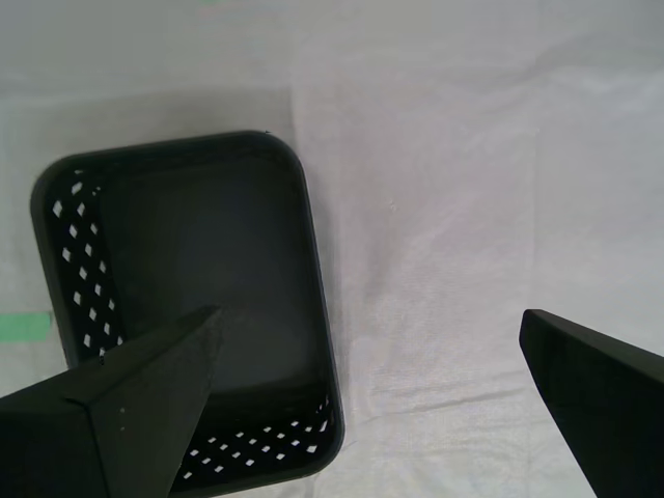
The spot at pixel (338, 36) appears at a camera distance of 25 cm.
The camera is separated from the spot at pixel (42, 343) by 26 cm.
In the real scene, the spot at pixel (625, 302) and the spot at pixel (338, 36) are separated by 28 cm, point to point.
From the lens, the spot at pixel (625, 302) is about 30 cm away.
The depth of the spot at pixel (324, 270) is 27 cm.
